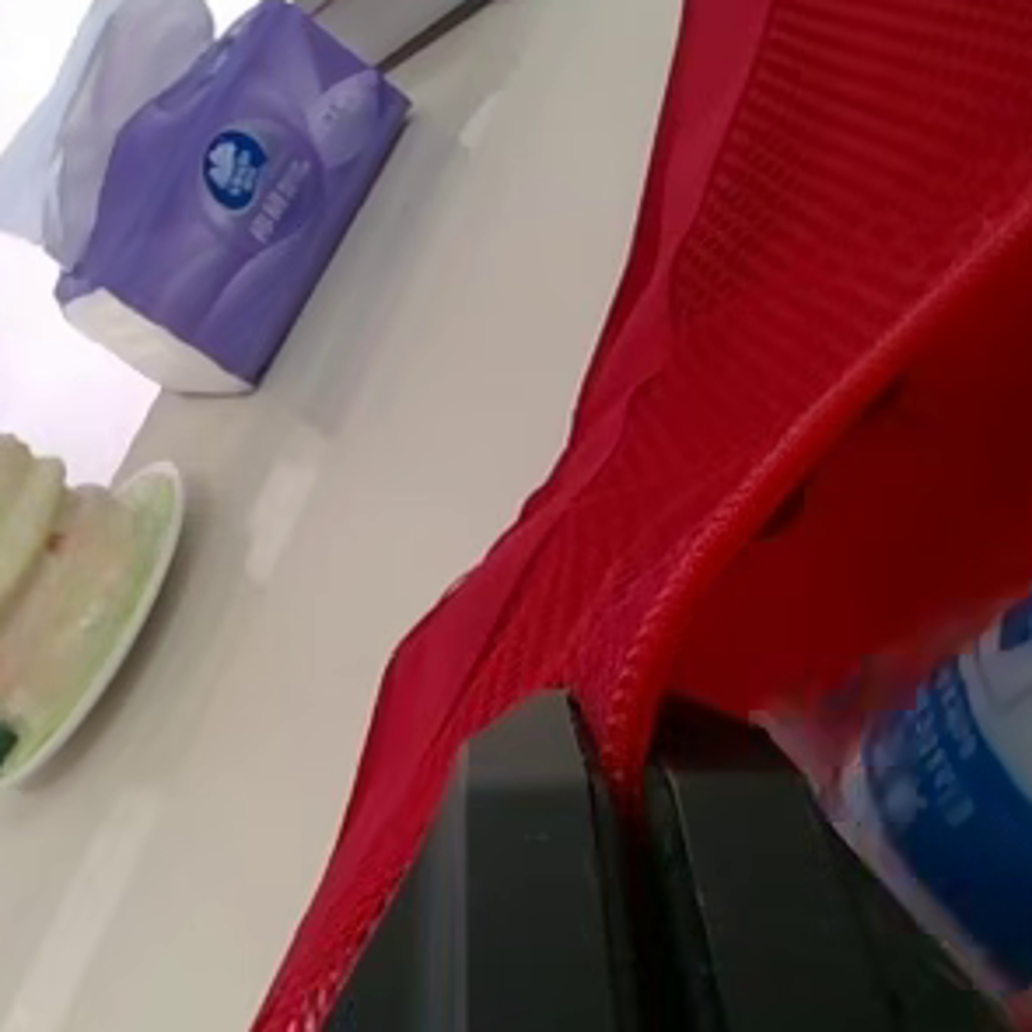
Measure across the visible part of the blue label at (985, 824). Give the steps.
Physical span ≈ 1.0 cm
Endpoints: (915, 877), (1025, 796)
Apparent span = sqrt((1025 - 915)^2 + (877 - 796)^2) = 137 px
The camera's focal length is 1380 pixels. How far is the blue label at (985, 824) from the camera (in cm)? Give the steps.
Depth = focal length * physical span / apparent span = 1380 * 1.0 / 137 = 10.1 cm
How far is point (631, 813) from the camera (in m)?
0.088
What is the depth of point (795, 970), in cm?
6.5
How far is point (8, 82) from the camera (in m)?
0.741
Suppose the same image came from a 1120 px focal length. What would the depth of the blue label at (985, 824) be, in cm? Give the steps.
Depth = focal length * physical span / apparent span = 1120 * 1.0 / 137 = 8.2 cm
